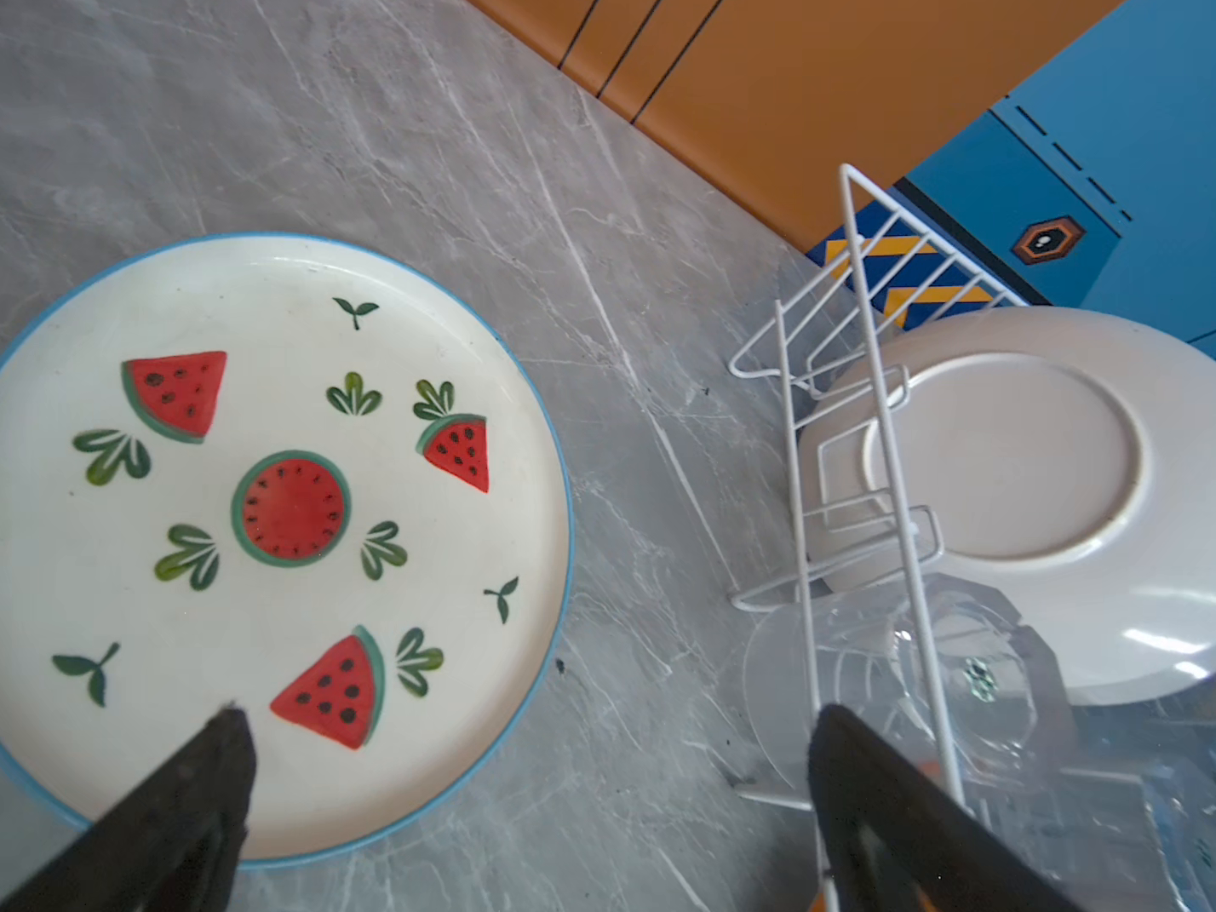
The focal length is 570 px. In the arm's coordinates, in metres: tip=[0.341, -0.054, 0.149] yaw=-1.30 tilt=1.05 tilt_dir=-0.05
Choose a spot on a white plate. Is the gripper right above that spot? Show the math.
White plate: at (1098, 467)
Going straight down, the gripper lands at: (348, 748)
Gap right in the image ~ 0.293 m
Gap up in the image ~ 0.102 m
Image right, in the arm's axes = (cos(yaw), sin(yaw)) = (cos(-1.30), sin(-1.30)) = (0.267, -0.964)
Image up, in the arm's axes = (-sin(yaw), cos(yaw)) = (0.964, 0.267)
Move = gap right * image right + gap up * image up = 0.293 * (0.267, -0.964) + 0.102 * (0.964, 0.267) = (0.177, -0.255) m
New position = tip + move = (0.341, -0.054) + (0.177, -0.255) = (0.518, -0.309) m
Length of the move = sqrt(0.177**2 + (-0.255)**2) = 0.310 m
Lined up (within 0.02 m)? 0.310 >= 0.02, so no
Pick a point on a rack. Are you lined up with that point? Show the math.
Rack: at (815, 361)
Going straight down, the gripper lands at: (348, 748)
Gap right in the image ~ 0.317 m
Gap up in the image ~ 0.241 m
Image right, in the arm's axes = (cos(yaw), sin(yaw)) = (cos(-1.30), sin(-1.30)) = (0.267, -0.964)
Image up, in the arm's axes = (-sin(yaw), cos(yaw)) = (0.964, 0.267)
Move = gap right * image right + gap up * image up = 0.317 * (0.267, -0.964) + 0.241 * (0.964, 0.267) = (0.317, -0.241) m
New position = tip + move = (0.341, -0.054) + (0.317, -0.241) = (0.658, -0.295) m
Length of the move = sqrt(0.317**2 + (-0.241)**2) = 0.398 m
Lined up (within 0.02 m)? 0.398 >= 0.02, so no
